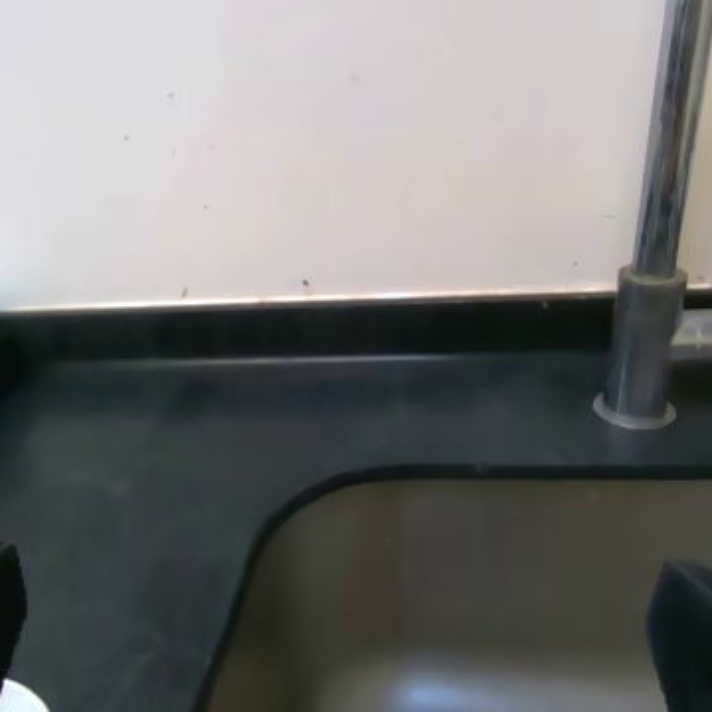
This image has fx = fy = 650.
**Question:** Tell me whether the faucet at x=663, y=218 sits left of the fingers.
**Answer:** No

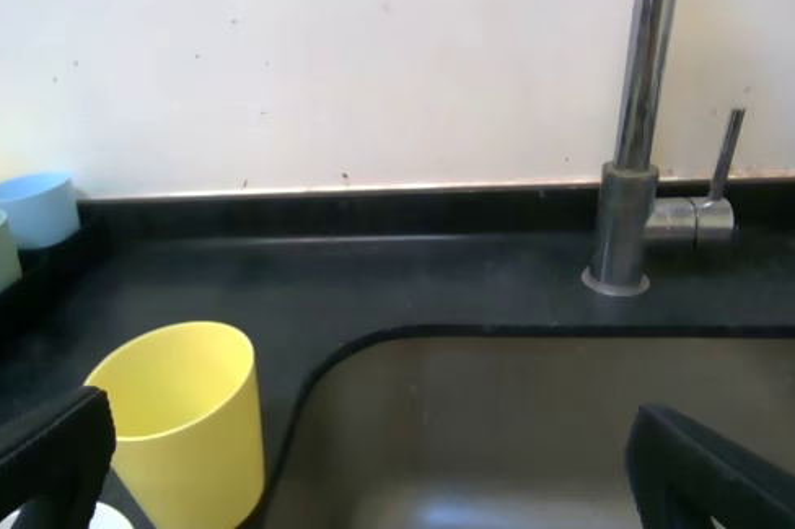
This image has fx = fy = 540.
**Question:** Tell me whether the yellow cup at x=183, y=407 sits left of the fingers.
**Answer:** Yes

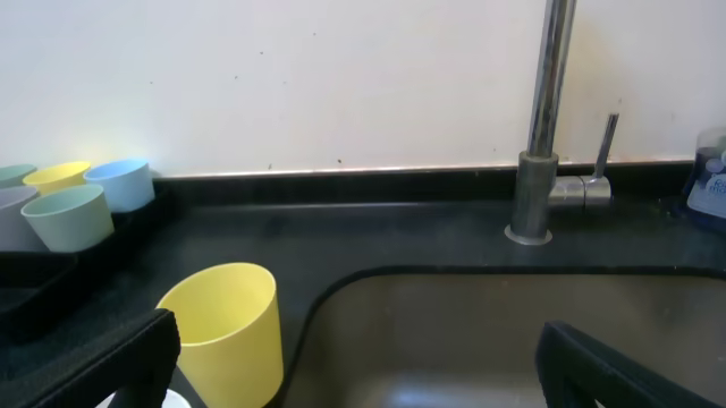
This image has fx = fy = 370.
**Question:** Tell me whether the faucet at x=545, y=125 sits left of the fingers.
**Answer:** No

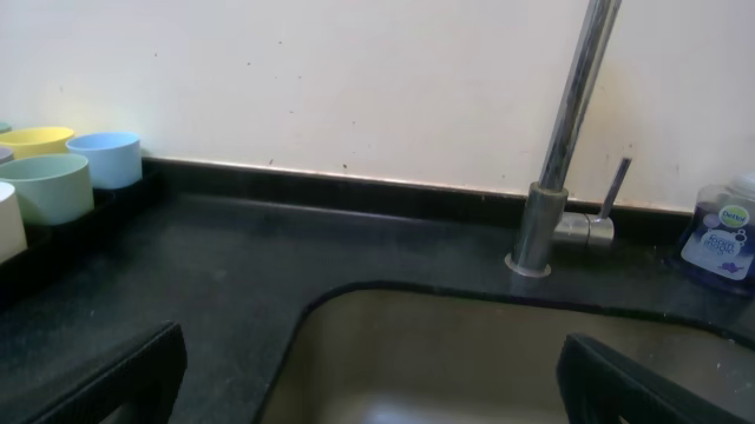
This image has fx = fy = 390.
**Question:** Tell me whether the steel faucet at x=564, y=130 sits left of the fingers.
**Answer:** No

